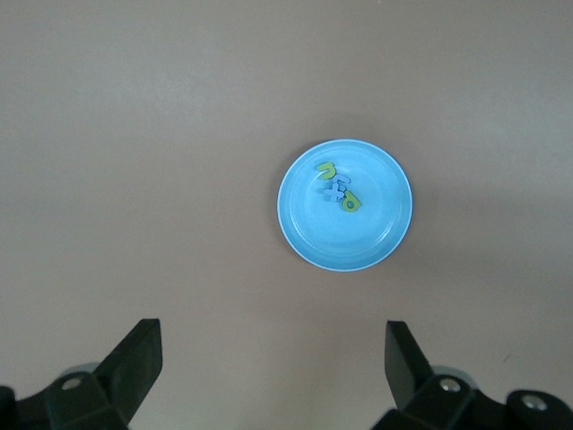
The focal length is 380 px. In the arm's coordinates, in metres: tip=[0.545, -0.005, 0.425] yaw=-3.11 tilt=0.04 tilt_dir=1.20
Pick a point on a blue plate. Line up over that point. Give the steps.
Blue plate: pixel (345, 194)
Spot straight below the gripper: (294, 205)
Error right in the image ≈ 0.078 m
Error up in the image ≈ 0.016 m
Image right, in the arm's axes = (cos(yaw), sin(yaw)) = (cos(-3.11), sin(-3.11)) = (-1.000, -0.032)
Image up, in the arm's axes = (-sin(yaw), cos(yaw)) = (0.032, -1.000)
Move = error right · image right + error up · image up = 0.078 · (-1.000, -0.032) + 0.016 · (0.032, -1.000) = (-0.077, -0.018) m
New position = tip + move = (0.545, -0.005) + (-0.077, -0.018) = (0.468, -0.023) m
Distance to move = √((-0.077)² + (-0.018)²) = 0.079 m
Lined up before the move (within 0.02 m)? 0.079 ≥ 0.02, so no
